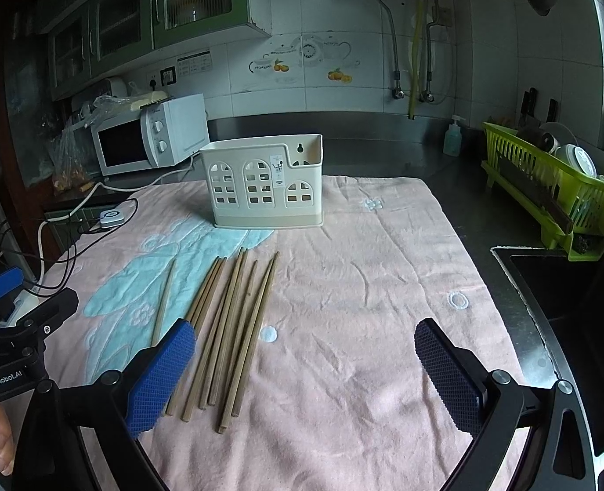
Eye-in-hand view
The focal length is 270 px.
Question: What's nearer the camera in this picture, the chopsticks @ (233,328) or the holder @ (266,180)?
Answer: The chopsticks, I think.

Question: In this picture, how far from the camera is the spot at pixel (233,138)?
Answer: Roughly 113.8cm.

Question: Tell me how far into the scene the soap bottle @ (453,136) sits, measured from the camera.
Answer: Its depth is about 85.4cm.

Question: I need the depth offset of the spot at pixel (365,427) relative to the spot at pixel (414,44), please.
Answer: Close to -59.8cm.

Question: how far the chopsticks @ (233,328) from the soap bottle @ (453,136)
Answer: Just about 100.1cm.

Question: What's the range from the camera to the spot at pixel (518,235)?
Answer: 42.8cm or so.

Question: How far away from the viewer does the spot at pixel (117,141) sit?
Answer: About 83.9cm from the camera.

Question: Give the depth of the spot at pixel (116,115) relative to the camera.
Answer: The camera is 78.3cm from the spot at pixel (116,115).

